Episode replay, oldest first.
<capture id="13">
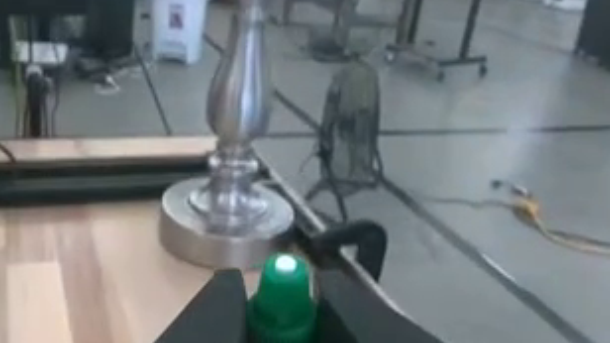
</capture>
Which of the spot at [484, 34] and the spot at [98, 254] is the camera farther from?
The spot at [484, 34].

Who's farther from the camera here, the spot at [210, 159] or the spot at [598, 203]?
The spot at [598, 203].

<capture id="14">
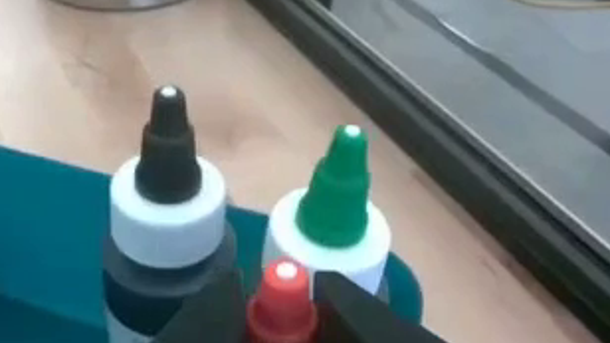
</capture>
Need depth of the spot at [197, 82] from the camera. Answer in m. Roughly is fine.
0.4 meters.

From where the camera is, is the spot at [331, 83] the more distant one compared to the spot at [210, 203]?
Yep.

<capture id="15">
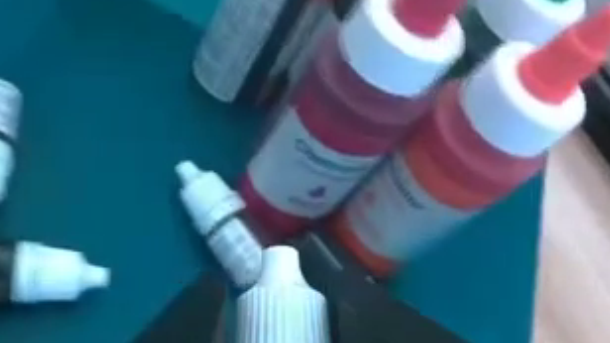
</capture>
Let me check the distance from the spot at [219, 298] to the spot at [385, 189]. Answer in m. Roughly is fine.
0.1 meters.

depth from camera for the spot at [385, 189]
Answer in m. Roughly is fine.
0.2 meters.

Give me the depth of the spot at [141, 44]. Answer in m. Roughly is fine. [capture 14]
0.4 meters.

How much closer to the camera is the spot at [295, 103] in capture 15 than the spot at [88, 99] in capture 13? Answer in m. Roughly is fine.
3.2 meters.

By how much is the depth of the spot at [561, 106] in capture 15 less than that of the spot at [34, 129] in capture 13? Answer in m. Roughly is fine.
1.3 meters.

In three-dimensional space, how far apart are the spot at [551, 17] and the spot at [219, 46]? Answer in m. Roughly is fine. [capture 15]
0.1 meters.

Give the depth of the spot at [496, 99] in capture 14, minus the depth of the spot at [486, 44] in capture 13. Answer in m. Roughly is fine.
-3.5 meters.

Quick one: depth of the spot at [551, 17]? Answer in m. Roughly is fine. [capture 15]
0.2 meters.

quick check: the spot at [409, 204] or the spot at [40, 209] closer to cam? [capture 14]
The spot at [40, 209].

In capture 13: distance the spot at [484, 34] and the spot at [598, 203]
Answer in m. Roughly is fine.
2.9 meters.

